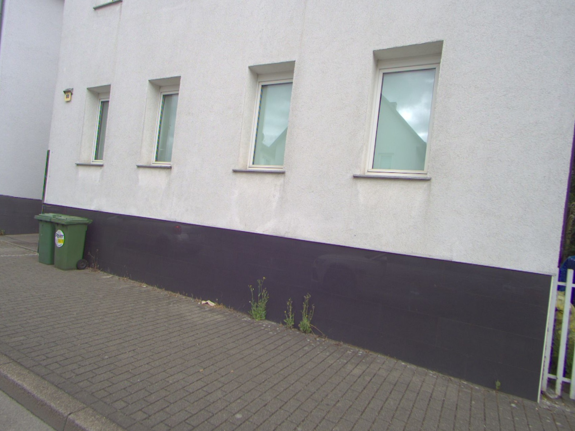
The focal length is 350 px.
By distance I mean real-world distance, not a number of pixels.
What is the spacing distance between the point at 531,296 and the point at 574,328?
0.81 metres

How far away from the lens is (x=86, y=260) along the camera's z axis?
656cm

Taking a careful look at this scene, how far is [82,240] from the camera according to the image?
6.37 m

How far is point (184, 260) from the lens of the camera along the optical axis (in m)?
5.46

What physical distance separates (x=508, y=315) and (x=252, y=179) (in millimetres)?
3395

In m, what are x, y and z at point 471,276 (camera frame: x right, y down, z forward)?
(1.88, 0.61, 3.71)

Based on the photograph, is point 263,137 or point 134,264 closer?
point 263,137

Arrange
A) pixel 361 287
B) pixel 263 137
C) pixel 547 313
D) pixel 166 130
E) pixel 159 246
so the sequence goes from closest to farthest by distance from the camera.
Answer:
pixel 547 313 < pixel 361 287 < pixel 263 137 < pixel 159 246 < pixel 166 130

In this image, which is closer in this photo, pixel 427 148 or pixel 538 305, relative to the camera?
pixel 538 305

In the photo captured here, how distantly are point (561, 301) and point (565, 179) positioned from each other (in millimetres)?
1272

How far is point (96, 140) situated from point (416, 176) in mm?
6265

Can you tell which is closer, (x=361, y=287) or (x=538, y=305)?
(x=538, y=305)

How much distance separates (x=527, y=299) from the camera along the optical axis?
352 cm

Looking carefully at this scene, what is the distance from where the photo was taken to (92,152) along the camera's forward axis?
721 centimetres

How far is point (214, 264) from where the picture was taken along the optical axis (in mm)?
5227

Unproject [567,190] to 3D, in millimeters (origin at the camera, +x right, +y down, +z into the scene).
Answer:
(2625, -225, 3465)

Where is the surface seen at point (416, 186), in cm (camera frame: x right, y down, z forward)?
(144, -31, 406)

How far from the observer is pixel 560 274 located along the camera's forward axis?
11.3ft

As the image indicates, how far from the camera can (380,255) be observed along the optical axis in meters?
4.14

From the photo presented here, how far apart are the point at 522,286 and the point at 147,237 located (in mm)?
5252

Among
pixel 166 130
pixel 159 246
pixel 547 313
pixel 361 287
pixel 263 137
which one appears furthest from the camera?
pixel 166 130

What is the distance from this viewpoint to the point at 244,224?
5068mm

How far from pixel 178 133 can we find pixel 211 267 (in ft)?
7.25
